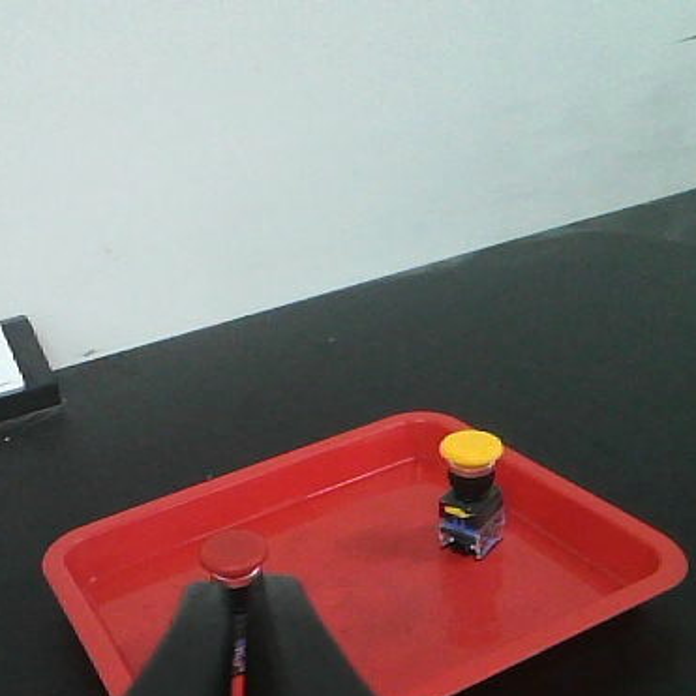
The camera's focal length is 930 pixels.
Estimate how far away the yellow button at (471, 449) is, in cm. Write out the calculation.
Actual size ≈ 3.8 cm
Endpoints: (439, 449), (501, 449)
Size in pixels = 501 − 439 = 62 px
Depth = focal length × actual size / size in pixels = 930 × 3.8 / 62 = 57.0 cm
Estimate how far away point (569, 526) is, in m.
0.604
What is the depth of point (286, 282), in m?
1.071
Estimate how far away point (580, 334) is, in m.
0.909
